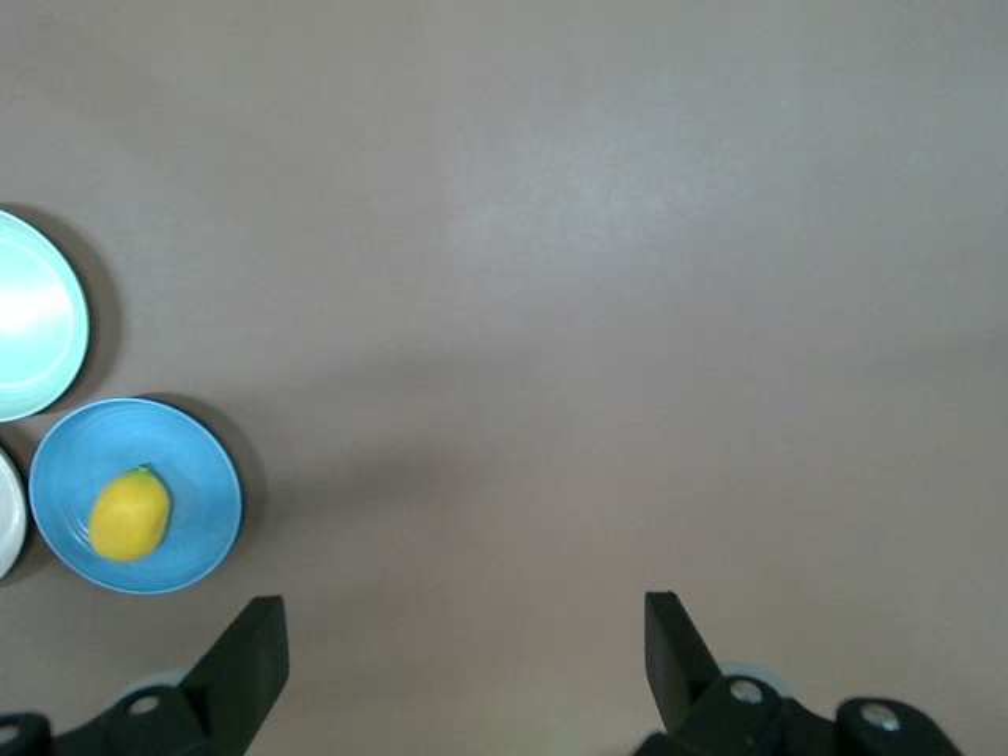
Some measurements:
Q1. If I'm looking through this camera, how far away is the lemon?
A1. 53.8cm

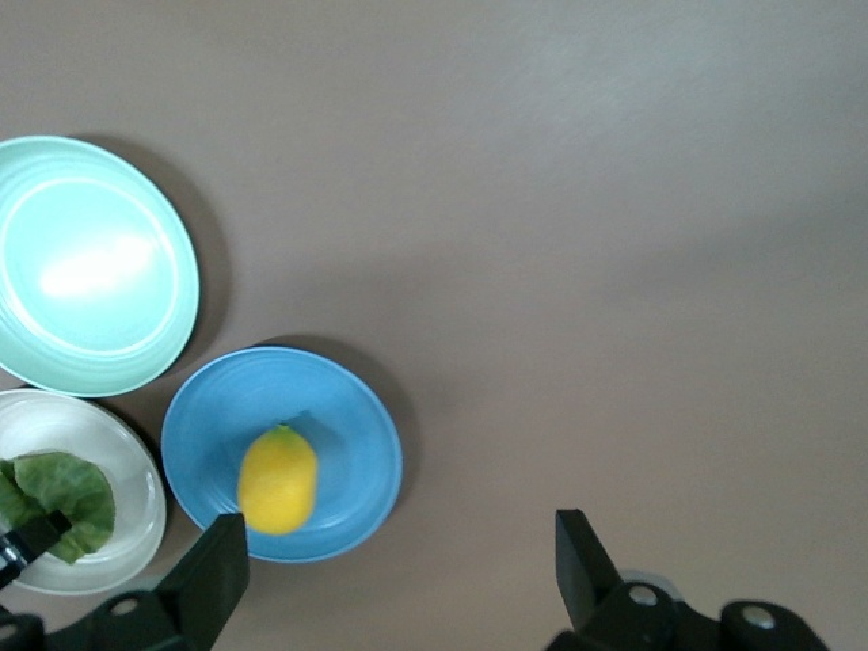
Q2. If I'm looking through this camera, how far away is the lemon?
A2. 39.7cm

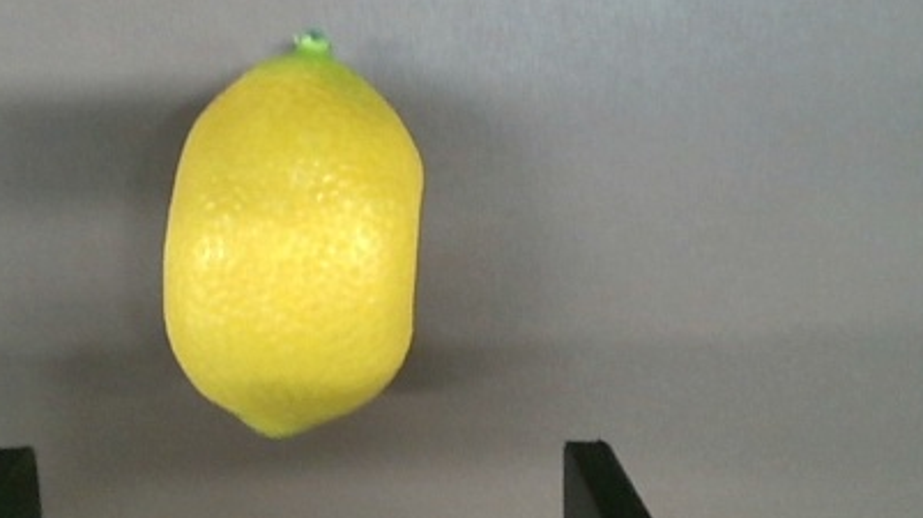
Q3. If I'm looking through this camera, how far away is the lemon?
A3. 18.9cm

